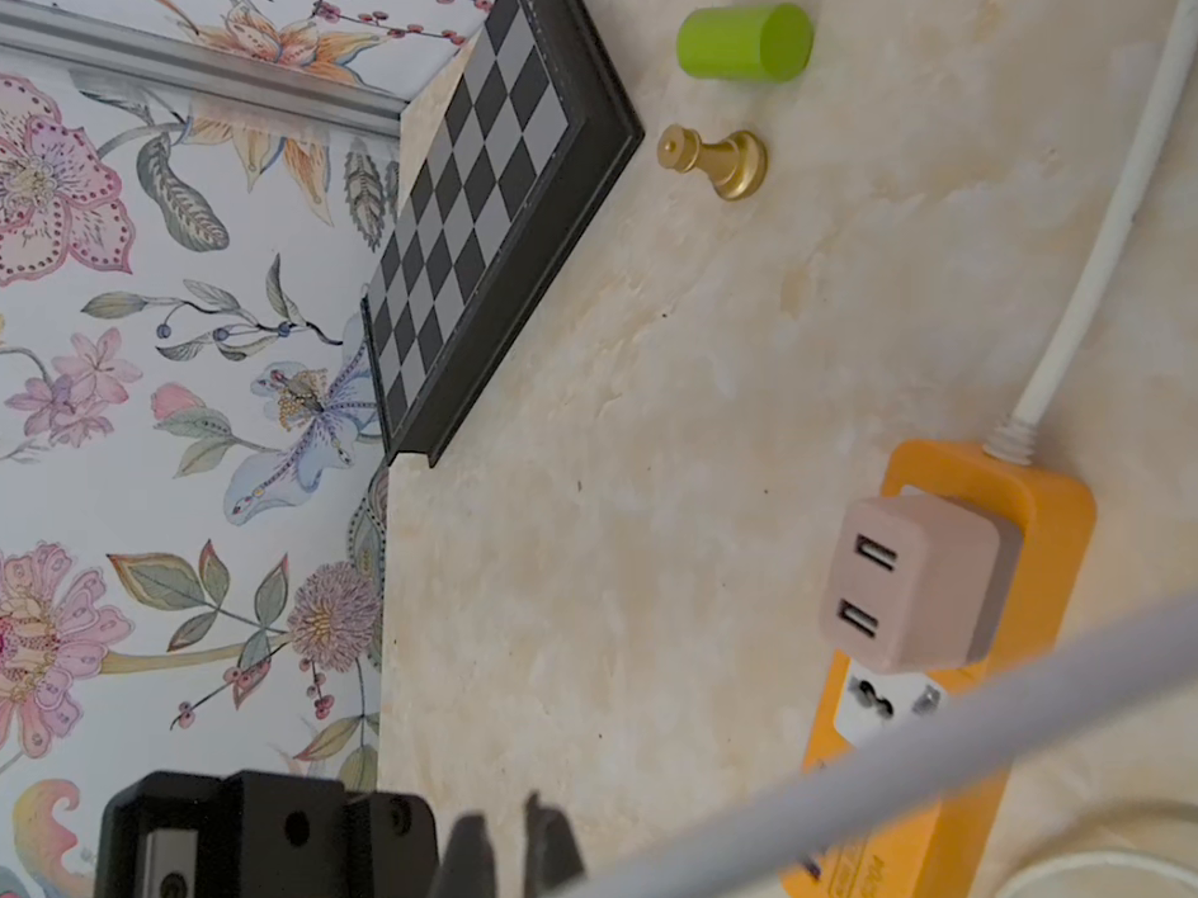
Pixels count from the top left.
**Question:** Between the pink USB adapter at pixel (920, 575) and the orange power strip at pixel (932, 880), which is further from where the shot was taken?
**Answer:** The orange power strip sits farther back.

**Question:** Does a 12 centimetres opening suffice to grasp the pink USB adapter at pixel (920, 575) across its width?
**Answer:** yes

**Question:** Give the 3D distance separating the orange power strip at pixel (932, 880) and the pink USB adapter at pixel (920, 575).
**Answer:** I'd say 109 millimetres.

